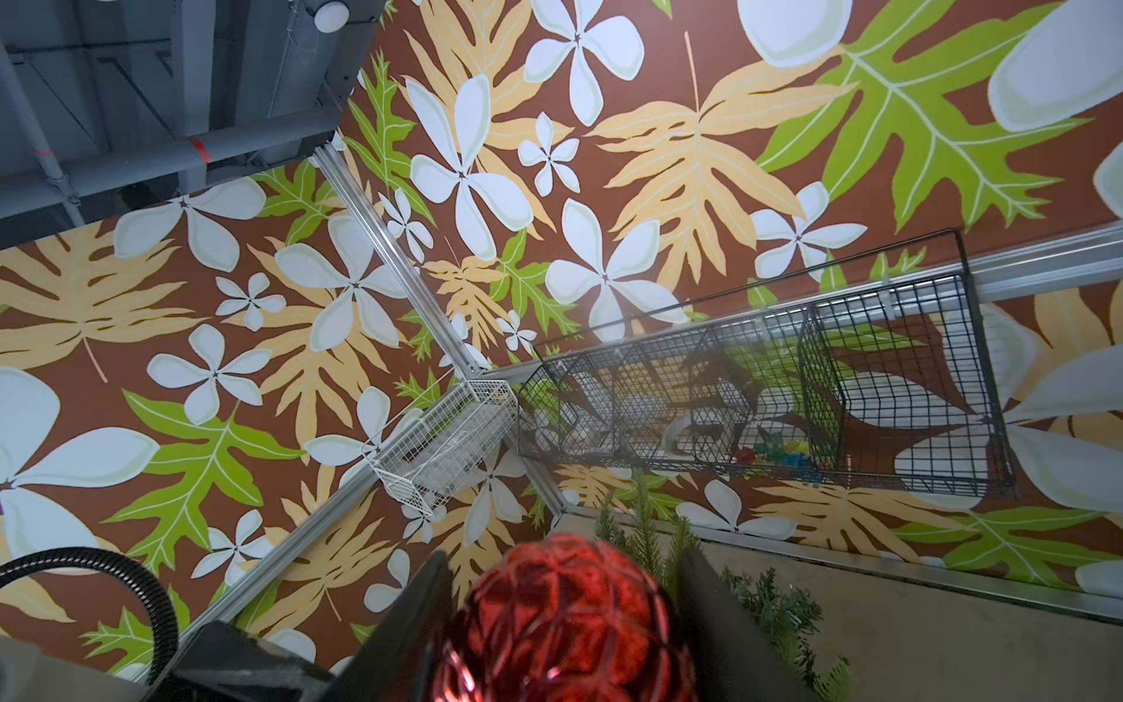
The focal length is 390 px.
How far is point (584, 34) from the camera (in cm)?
41.3
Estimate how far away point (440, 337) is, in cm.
91.1
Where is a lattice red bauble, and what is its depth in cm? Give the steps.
Position in the image: (563, 625)
Edges: (454, 618), (672, 618)
Size in the image = 672 - 454 = 218 px
Actual size ≈ 4.3 cm
Distance = focal length · actual size / size in the image = 390 · 4.3 / 218 = 7.7 cm
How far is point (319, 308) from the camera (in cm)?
75.9
